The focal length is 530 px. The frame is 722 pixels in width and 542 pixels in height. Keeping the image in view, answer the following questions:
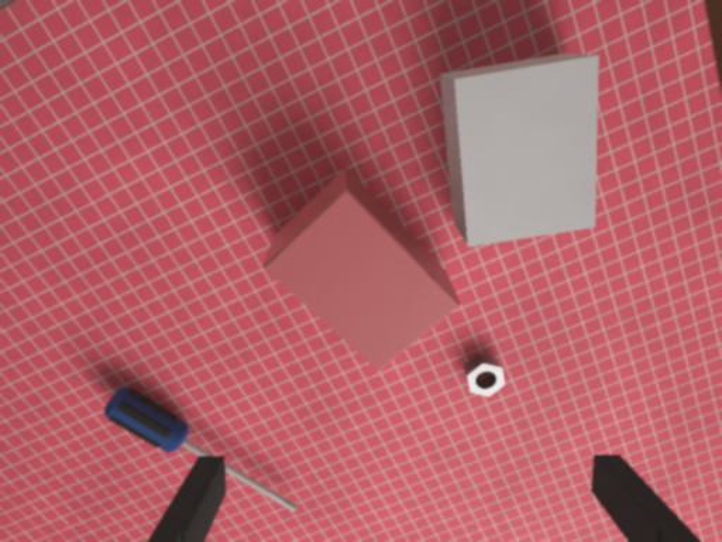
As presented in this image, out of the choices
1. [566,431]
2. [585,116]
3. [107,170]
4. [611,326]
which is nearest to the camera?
[585,116]

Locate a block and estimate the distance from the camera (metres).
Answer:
(361,271), 0.233 metres

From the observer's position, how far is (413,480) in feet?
1.100

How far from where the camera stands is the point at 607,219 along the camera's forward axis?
270mm

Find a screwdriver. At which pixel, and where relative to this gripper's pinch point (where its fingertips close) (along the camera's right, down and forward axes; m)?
[169, 434], offset (-0.117, 0.043, 0.171)

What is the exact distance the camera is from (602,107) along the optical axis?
24.8 cm

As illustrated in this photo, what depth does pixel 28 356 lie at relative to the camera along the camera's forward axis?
29.2 centimetres

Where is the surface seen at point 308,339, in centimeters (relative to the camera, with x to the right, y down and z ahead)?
(-2.9, 3.8, 29.3)

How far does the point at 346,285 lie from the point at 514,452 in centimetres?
17.3

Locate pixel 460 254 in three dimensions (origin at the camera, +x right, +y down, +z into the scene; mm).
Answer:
(51, -8, 275)

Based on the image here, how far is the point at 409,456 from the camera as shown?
0.327 m

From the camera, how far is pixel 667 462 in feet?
1.099

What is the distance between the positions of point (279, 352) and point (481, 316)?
113 millimetres

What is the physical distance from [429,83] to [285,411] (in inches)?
7.71

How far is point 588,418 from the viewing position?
0.320 meters

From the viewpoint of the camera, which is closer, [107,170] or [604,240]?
[107,170]

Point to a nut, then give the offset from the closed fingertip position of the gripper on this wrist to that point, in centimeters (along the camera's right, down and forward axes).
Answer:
(487, 383), offset (6.0, 1.7, 17.8)

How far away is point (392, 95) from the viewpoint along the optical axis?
0.243 m

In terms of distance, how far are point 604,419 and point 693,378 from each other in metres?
0.055

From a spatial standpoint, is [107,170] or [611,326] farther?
[611,326]
